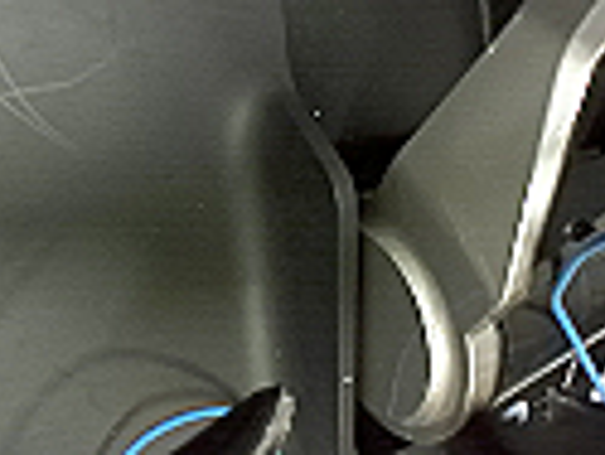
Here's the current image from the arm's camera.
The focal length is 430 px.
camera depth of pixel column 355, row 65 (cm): 27
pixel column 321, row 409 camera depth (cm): 23
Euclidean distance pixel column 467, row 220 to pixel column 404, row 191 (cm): 3
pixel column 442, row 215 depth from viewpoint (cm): 17
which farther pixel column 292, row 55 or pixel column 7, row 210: pixel column 292, row 55
